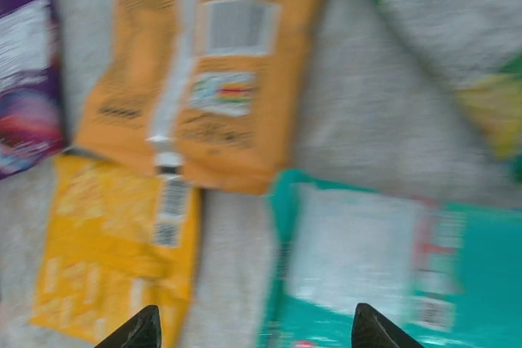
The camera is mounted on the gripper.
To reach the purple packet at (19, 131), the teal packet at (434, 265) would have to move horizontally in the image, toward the left.
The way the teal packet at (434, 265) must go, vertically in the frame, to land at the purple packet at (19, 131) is up.
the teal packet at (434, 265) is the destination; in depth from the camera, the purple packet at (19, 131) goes closer
